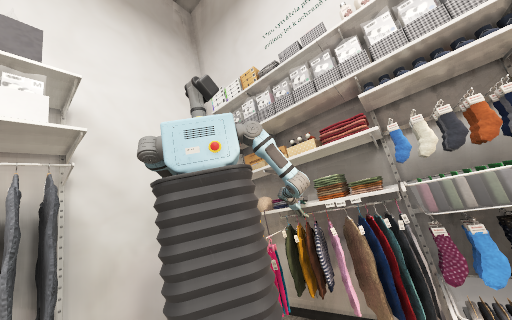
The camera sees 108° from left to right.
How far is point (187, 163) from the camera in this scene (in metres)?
0.667

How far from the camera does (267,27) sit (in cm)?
185.1

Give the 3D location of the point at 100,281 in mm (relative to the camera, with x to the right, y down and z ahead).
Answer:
(-957, 748, 1153)

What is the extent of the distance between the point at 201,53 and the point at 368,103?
2235 millimetres

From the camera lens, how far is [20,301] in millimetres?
917

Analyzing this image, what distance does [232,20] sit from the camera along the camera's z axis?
2.163 metres

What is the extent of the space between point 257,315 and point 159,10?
305.3 cm

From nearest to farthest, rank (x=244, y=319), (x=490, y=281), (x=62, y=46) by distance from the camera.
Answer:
1. (x=244, y=319)
2. (x=490, y=281)
3. (x=62, y=46)

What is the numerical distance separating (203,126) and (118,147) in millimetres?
1148

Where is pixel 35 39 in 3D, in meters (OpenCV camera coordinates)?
(-1.104, -0.603, 0.938)

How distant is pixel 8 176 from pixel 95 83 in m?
0.834

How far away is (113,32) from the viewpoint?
171.5cm

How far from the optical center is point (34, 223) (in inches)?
40.31

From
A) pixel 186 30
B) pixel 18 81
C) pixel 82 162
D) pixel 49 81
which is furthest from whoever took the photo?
pixel 186 30

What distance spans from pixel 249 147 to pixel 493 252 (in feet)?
5.292

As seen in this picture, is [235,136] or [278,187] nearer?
[235,136]

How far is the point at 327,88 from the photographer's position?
3.725 ft

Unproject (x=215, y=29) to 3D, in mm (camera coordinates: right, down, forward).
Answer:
(-507, -1633, 2343)

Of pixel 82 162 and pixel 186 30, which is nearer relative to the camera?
pixel 82 162

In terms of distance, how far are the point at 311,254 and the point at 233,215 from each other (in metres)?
0.771

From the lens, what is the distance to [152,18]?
212.9cm

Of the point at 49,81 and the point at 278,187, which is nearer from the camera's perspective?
the point at 49,81

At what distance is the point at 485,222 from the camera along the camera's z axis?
0.948 metres
